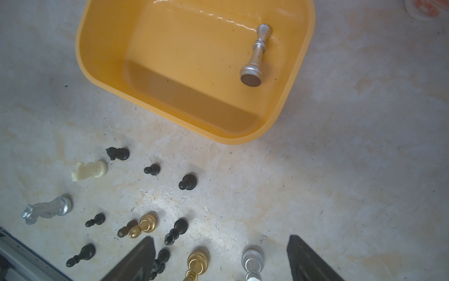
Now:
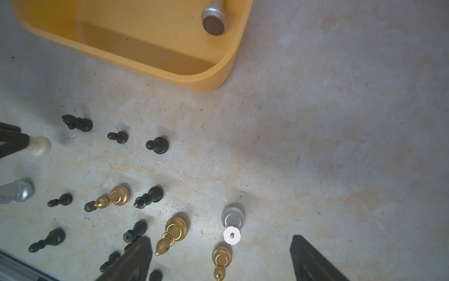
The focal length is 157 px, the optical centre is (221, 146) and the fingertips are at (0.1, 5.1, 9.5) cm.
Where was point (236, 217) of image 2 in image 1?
[257, 262]
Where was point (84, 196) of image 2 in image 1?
[116, 217]
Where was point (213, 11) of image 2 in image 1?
[252, 70]
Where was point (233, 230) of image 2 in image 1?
[254, 280]
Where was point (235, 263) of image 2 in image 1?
out of view
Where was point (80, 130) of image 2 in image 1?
[119, 159]
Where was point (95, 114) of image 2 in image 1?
[133, 145]
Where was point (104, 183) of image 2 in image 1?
[134, 209]
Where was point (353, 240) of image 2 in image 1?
out of view
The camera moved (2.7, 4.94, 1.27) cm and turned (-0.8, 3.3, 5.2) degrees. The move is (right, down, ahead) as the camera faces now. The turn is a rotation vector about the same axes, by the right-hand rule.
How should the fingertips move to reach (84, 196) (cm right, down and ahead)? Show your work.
Match in image 1: (116, 217)
Lens distortion: small
With the camera's turn undone = (116, 217) rotated by (0.8, -3.3, -5.2) degrees = (110, 227)
Disparity in y = 227 - 196 = 31 px
Pixels from centre = 227 - 146 = 81 px
Depth = (focal length * move down - pixels from centre * move ahead) / disparity = (157 * 4.94 - 81 * 1.27) / 31 = (775.58 - 102.87) / 31 = 672.71 / 31 = 21.7 cm
Right of the camera: about -19.0 cm
Down from the camera: about 6.3 cm
Offset = (right, down, depth) - fingertips = (-19.0, 6.3, 21.7) - (0.1, 5.1, 9.5) = (-19.1, 1.2, 12.2) cm
Between the fingers? no
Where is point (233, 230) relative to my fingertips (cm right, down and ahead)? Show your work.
Match in image 1: (254, 280)
Lens distortion: small, but non-square pixels can throw off triangulation
Depth by eye: about 16.4 cm
Right of the camera: about 1.2 cm
Down from the camera: about 8.1 cm
Offset = (right, down, depth) - fingertips = (1.2, 8.1, 16.4) - (0.1, 5.1, 9.5) = (1.1, 3.0, 6.9) cm
Between the fingers? no
